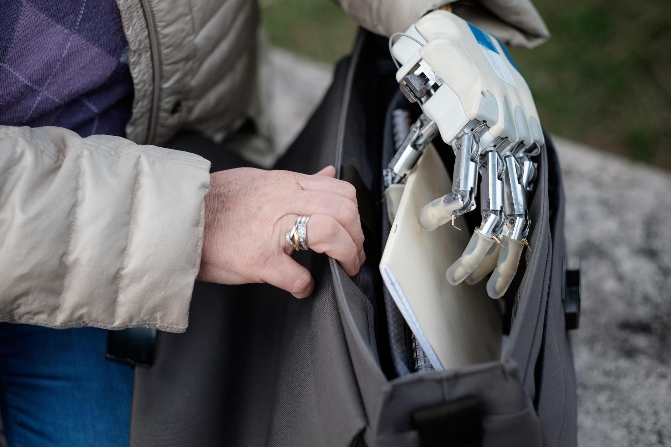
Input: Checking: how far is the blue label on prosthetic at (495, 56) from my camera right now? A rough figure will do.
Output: 42 cm.
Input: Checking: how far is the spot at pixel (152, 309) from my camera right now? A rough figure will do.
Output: 38 cm.
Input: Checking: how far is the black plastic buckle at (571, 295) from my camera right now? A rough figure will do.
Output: 45 cm.
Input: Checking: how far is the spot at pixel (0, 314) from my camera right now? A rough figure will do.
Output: 37 cm.
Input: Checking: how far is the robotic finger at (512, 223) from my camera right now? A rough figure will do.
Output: 37 cm.
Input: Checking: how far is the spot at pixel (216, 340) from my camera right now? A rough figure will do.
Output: 44 cm.
